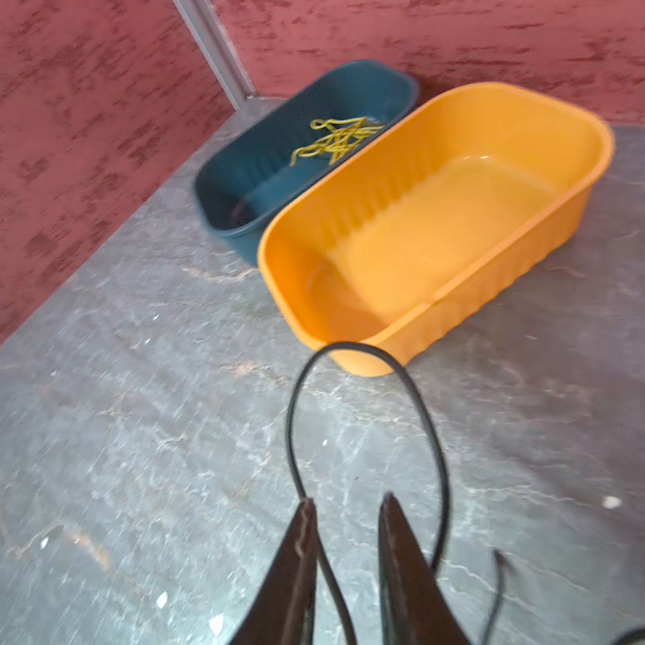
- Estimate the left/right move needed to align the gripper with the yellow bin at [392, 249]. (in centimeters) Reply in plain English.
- The TCP must translate sideways to align with the yellow bin at [392, 249], by 5.1 centimeters right.
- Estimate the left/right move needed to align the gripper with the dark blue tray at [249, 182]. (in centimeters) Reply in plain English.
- The TCP must translate sideways to align with the dark blue tray at [249, 182], by 11.0 centimeters left.
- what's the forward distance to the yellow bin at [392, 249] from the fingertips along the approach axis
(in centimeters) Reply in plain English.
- The forward offset of the yellow bin at [392, 249] from the gripper's fingertips along the approach axis is 26.1 centimeters.
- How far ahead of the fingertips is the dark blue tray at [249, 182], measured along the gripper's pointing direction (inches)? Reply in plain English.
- The remaining forward travel before the fingers are even with the dark blue tray at [249, 182] is 16.3 inches.
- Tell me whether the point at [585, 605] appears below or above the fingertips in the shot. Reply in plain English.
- The point at [585, 605] appears below the fingertips in the shot.
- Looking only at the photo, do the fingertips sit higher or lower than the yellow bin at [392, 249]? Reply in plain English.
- In the photo, the fingertips appear lower than the yellow bin at [392, 249].
